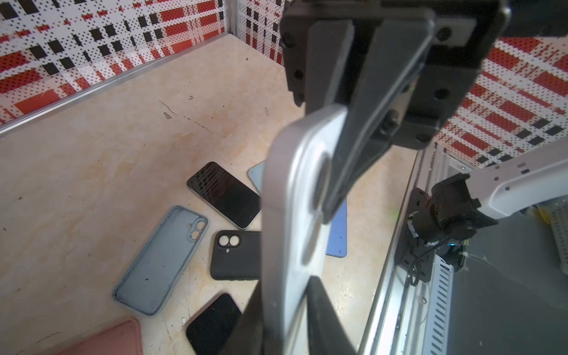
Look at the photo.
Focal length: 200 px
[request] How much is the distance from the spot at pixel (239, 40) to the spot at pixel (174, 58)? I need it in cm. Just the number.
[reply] 22.3
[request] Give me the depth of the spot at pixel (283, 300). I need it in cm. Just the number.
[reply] 6.0
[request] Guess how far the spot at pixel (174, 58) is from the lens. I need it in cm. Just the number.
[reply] 56.8
